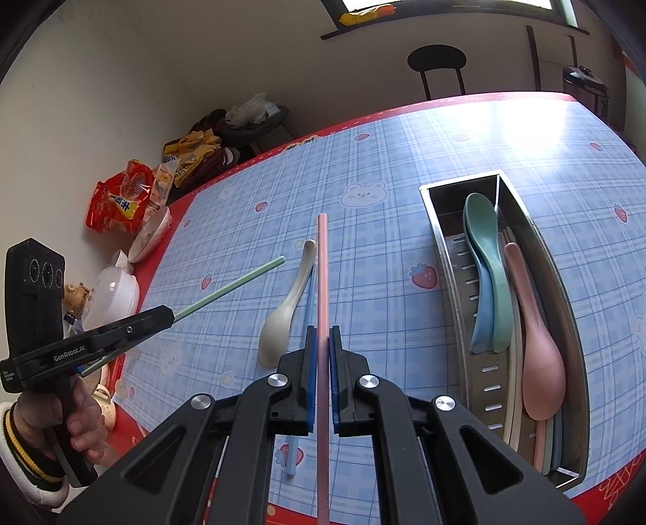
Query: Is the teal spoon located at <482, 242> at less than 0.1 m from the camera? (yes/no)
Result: No
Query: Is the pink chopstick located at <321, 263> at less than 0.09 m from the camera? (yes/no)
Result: No
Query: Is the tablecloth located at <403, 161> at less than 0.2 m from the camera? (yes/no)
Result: No
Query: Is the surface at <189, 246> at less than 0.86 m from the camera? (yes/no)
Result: Yes
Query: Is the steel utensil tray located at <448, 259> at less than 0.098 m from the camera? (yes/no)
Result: No
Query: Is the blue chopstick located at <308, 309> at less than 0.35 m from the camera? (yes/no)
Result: Yes
